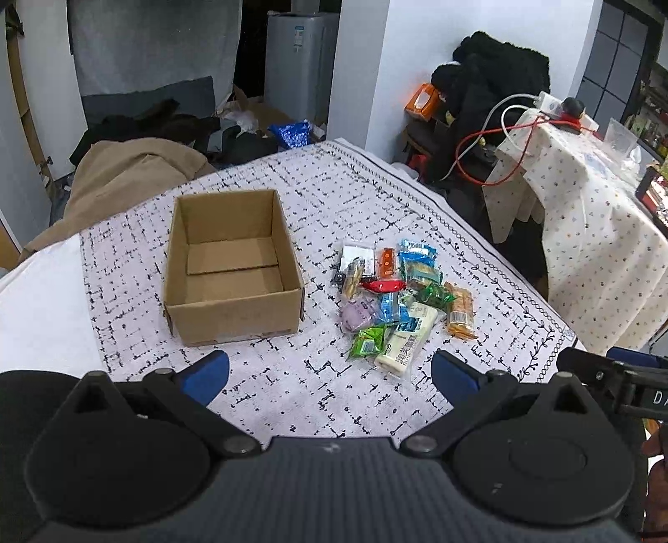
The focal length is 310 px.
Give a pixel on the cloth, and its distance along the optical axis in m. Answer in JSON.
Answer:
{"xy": [292, 201], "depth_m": 0.570}

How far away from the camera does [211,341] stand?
36.1 centimetres

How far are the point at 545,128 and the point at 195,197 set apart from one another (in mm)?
619

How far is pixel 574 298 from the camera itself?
0.475m

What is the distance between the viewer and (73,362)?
307 millimetres

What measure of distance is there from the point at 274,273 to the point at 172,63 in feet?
5.911

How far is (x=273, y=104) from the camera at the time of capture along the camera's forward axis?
1.570 meters

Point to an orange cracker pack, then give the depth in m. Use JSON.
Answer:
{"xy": [459, 311], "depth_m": 0.411}

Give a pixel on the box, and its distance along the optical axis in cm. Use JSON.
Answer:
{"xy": [234, 267], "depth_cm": 44.8}

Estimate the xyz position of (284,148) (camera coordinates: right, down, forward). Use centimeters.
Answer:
(-21.8, -60.4, 135.5)

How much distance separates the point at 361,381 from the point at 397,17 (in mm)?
1022

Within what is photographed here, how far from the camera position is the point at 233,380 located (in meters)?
0.346

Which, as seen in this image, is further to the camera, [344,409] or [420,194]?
[420,194]

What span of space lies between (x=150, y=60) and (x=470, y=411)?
6.809 ft

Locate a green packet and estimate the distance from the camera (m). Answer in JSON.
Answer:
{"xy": [368, 341], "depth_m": 0.364}

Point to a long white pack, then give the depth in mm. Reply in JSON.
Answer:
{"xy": [407, 338], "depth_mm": 374}

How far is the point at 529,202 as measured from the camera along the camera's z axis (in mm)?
794

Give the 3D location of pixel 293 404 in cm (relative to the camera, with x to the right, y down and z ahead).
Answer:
(-4.3, 14.6, 33.8)

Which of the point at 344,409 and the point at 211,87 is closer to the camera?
the point at 344,409

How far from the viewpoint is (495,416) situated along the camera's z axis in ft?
0.232

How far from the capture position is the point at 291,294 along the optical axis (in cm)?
32.5

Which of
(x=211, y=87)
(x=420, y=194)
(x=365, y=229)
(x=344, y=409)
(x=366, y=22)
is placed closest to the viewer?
(x=344, y=409)
